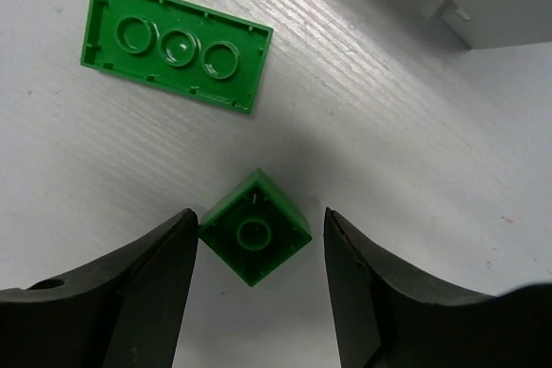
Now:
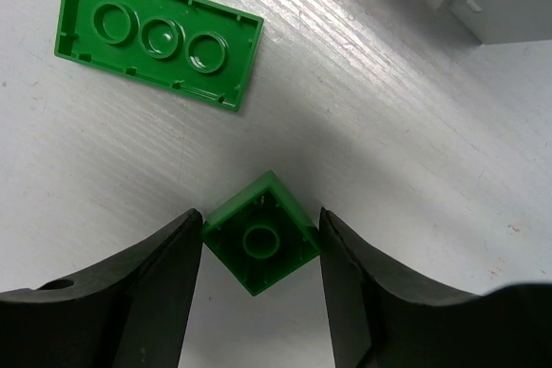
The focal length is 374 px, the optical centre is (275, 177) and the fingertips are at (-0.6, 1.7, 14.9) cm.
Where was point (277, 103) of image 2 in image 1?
[285, 106]
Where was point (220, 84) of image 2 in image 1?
[233, 89]
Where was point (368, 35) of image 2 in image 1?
[367, 43]
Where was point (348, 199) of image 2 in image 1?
[348, 196]
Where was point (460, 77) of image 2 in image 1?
[452, 79]
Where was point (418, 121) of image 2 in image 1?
[415, 120]
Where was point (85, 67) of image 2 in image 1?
[107, 76]
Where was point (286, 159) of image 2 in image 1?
[292, 158]
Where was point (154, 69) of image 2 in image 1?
[172, 76]
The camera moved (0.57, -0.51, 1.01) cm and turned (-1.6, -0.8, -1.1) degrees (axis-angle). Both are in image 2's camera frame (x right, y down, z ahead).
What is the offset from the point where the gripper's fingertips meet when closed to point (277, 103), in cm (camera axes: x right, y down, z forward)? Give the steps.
Match in image 1: (285, 106)
Lens distortion: small
Corrected for the turn = (285, 106) rotated by (1.6, 0.8, 1.1) degrees = (292, 95)
Disparity in x = 292 − 277 = 15 px
Pixels from centre = 292 − 275 = 17 px
Depth = (focal length × move right − pixels from centre × move ahead) / disparity = (374 × 0.57 − 17 × 1.01) / 15 = (213.18 − 17.17) / 15 = 196.01 / 15 = 13.1 cm
Right of the camera = (x − centre x) × depth / focal length = (277 − 275) × 13.1 / 374 = 0.1 cm
Down from the camera = (y − centre y) × depth / focal length = (103 − 177) × 13.1 / 374 = -2.6 cm
Offset = (right, down, depth) − fingertips = (0.1, -2.6, 13.1) − (-0.6, 1.7, 14.9) = (0.7, -4.3, -1.8) cm
Between the fingers? no
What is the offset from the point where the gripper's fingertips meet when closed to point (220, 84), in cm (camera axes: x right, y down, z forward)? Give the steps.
Match in image 1: (233, 89)
Lens distortion: small
Corrected for the turn = (233, 89) rotated by (1.6, 0.8, 1.1) degrees = (240, 77)
Disparity in x = 240 − 220 = 20 px
Pixels from centre = 240 − 275 = -35 px
Depth = (focal length × move right − pixels from centre × move ahead) / disparity = (374 × 0.57 − (-35) × 1.01) / 20 = (213.18 − (-35.35)) / 20 = 248.53 / 20 = 12.4 cm
Right of the camera = (x − centre x) × depth / focal length = (220 − 275) × 12.4 / 374 = -1.8 cm
Down from the camera = (y − centre y) × depth / focal length = (84 − 177) × 12.4 / 374 = -3.1 cm
Offset = (right, down, depth) − fingertips = (-1.8, -3.1, 12.4) − (-0.6, 1.7, 14.9) = (-1.2, -4.8, -2.5) cm
Between the fingers? no
